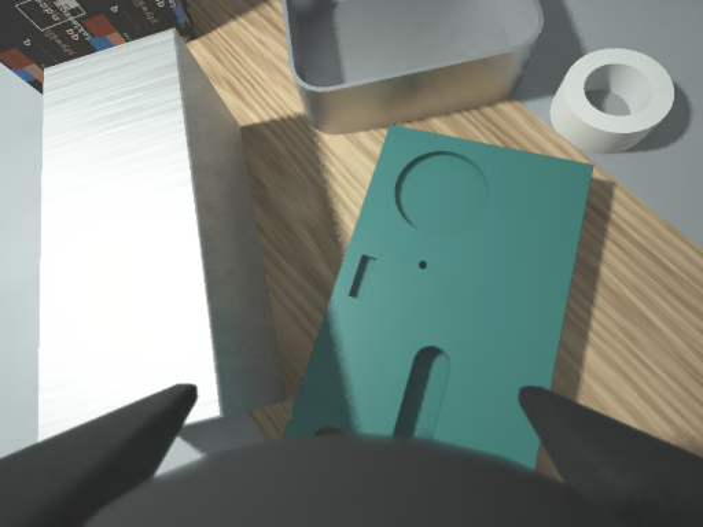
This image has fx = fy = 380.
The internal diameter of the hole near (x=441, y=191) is 4.6 cm.
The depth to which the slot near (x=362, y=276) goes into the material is 0.4 cm.
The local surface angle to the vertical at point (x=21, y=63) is 0 deg.
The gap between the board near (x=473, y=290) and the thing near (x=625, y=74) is 2.2 cm.
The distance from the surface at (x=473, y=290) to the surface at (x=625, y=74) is 14.7 cm.
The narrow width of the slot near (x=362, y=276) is 0.7 cm.
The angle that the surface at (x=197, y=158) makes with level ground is 89 deg.
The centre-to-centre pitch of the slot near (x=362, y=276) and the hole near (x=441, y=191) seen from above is 5.8 cm.
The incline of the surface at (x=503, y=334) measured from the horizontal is 0 deg.
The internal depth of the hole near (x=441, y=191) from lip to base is 0.4 cm.
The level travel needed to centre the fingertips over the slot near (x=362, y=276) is 4.9 cm.
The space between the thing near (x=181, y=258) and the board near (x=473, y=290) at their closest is 0.8 cm.
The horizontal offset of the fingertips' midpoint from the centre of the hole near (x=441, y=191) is 9.7 cm.
